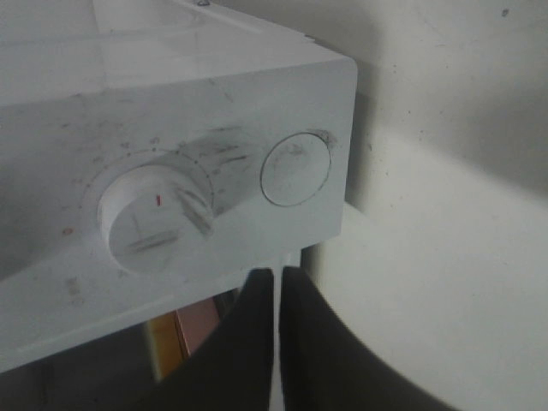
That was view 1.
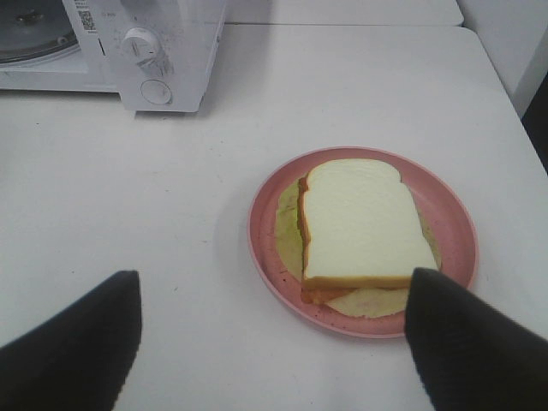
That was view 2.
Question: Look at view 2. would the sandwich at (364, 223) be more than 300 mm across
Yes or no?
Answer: No

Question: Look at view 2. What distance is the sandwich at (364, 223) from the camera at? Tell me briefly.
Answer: It's 375 mm away.

